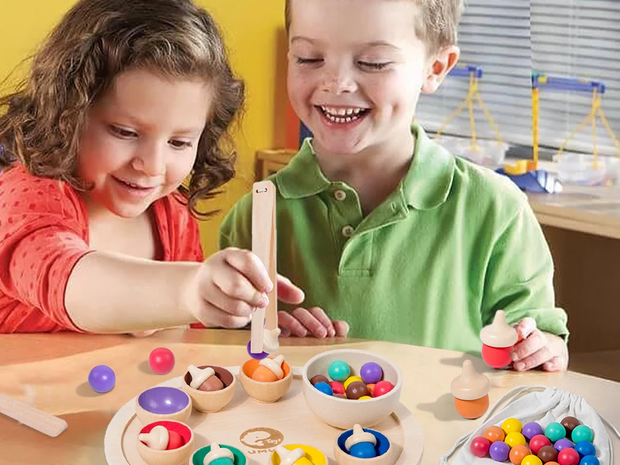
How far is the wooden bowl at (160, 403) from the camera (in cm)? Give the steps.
Opposite edges: (135, 407), (192, 403)
Actual span ≈ 4.9 cm
Apparent span = √((192 - 135)² + (407 - 403)²) = 57 px
Focal length ≈ 1050 px
Depth = focal length × actual span / apparent span = 1050 × 4.9 / 57 = 90.3 cm
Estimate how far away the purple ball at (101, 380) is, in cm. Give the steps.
Opposite edges: (102, 364), (102, 393)
Actual span ≈ 2.8 cm
Apparent span = 393 - 364 = 29 px
Depth = focal length × actual span / apparent span = 1050 × 2.8 / 29 = 101.4 cm
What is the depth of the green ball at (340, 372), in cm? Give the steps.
Opposite edges: (327, 371), (351, 371)
Actual span ≈ 2.2 cm
Apparent span = 351 - 327 = 24 px
Depth = focal length × actual span / apparent span = 1050 × 2.2 / 24 = 96.2 cm
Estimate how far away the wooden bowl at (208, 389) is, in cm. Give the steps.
Opposite edges: (182, 387), (236, 387)
Actual span ≈ 4.8 cm
Apparent span = 236 - 182 = 54 px
Depth = focal length × actual span / apparent span = 1050 × 4.8 / 54 = 93.3 cm
